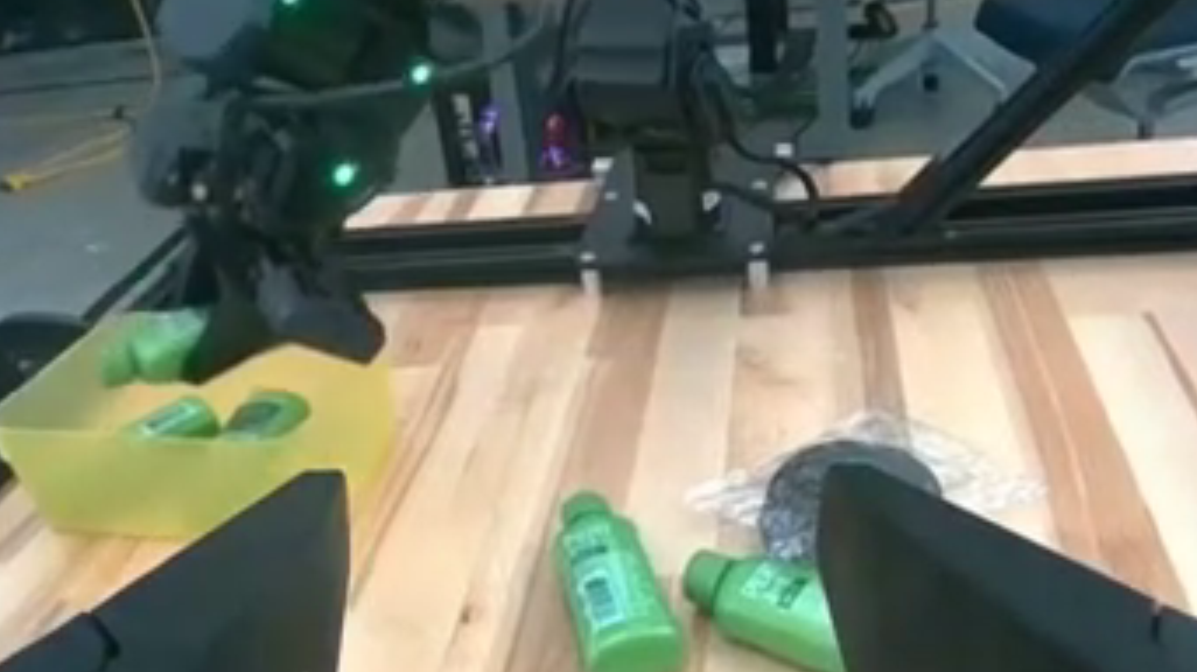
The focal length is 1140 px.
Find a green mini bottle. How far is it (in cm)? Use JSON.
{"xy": [631, 638], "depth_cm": 42.6}
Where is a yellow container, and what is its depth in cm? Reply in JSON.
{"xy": [117, 484], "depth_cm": 56.6}
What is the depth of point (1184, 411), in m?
0.534
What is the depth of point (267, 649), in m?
0.078
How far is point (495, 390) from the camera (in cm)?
66.1
